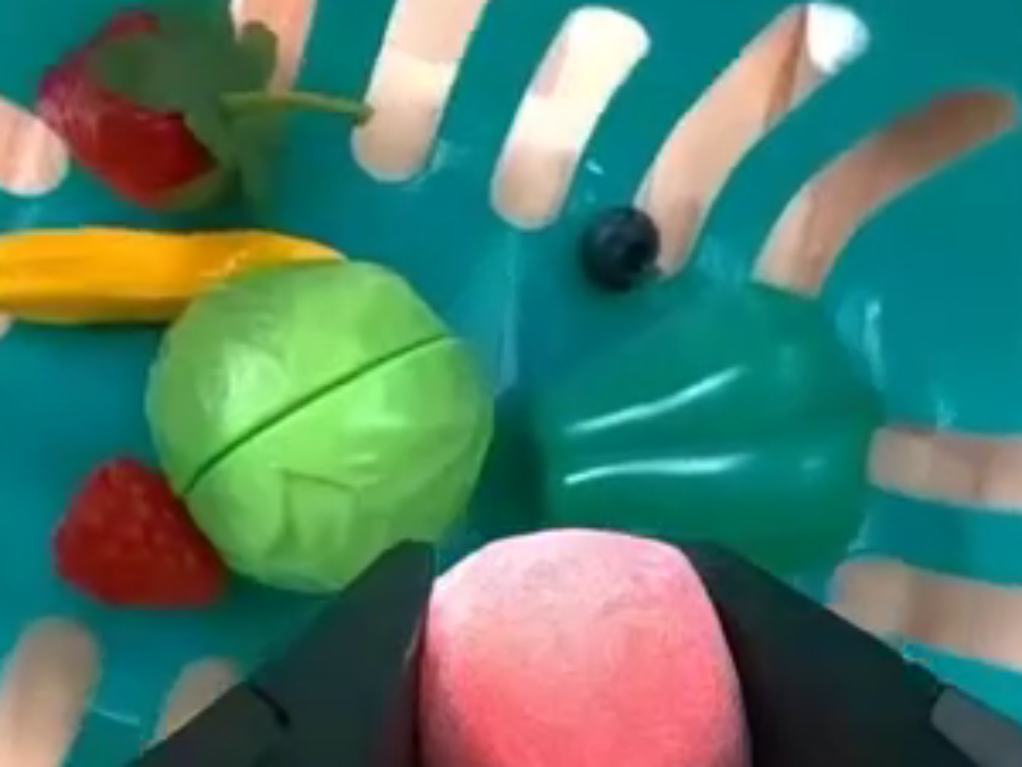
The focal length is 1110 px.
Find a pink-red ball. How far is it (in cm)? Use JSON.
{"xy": [577, 724], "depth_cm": 7.8}
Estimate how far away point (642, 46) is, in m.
0.171
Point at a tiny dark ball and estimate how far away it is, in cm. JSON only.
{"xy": [621, 243], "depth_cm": 19.0}
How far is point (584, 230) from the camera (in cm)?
19.5
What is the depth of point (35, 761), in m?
0.173
